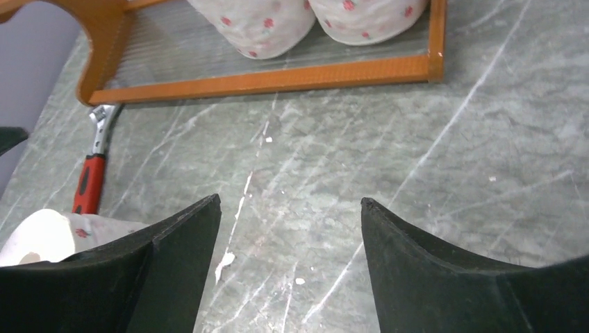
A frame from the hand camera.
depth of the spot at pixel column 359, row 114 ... 281 mm
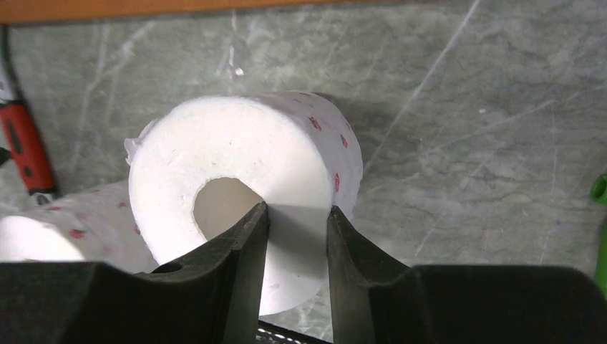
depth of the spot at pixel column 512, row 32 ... 218 mm
